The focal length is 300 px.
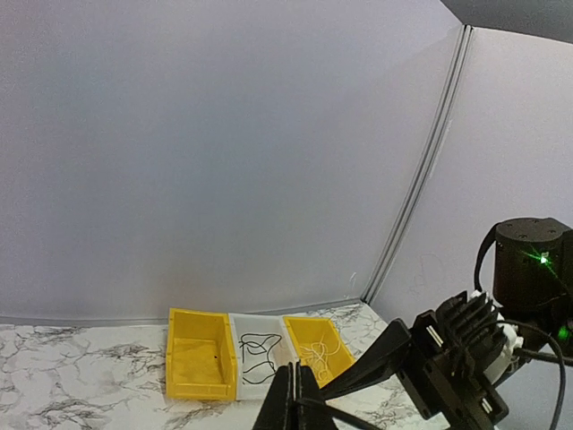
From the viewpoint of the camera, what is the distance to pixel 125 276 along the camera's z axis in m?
0.545

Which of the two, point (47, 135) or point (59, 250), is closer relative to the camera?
point (47, 135)

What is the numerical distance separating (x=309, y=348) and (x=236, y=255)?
27.4 cm

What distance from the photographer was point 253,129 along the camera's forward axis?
0.551m

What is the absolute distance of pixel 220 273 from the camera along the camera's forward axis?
0.657 m

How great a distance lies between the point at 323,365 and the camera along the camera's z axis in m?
0.626

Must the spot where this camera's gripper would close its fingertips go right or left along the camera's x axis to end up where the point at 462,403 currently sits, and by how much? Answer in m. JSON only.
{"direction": "right", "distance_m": 0.106}

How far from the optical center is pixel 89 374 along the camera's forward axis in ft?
1.342

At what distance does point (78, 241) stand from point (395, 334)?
547mm

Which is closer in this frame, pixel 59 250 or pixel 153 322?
pixel 59 250

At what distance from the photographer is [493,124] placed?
656 mm

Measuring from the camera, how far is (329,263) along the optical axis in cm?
82.0

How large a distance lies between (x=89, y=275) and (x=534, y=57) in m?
1.162

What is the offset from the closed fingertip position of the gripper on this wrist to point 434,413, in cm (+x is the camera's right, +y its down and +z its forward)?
(10.6, 9.2, 8.6)

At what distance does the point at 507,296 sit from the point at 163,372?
1.822 ft

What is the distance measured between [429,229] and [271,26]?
681 millimetres

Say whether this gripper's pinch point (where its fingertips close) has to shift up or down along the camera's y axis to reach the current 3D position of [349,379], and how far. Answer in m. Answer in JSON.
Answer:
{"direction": "down", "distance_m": 0.055}

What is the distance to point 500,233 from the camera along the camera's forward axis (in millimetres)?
189

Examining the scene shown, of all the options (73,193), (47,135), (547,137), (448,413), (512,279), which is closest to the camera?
(448,413)

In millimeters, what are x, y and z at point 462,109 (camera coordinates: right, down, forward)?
(489, -319, 735)

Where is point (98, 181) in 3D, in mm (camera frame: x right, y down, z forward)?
(-335, -68, 448)

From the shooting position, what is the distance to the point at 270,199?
25.12 inches

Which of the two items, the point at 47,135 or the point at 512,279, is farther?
the point at 47,135

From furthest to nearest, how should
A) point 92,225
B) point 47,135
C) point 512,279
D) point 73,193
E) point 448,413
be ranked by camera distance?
point 92,225 > point 73,193 > point 47,135 > point 512,279 > point 448,413

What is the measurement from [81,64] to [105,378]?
0.531 meters

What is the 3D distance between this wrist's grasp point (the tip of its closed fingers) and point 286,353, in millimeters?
516

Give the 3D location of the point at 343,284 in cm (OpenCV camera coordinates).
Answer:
(15.5, 19.2, 89.4)
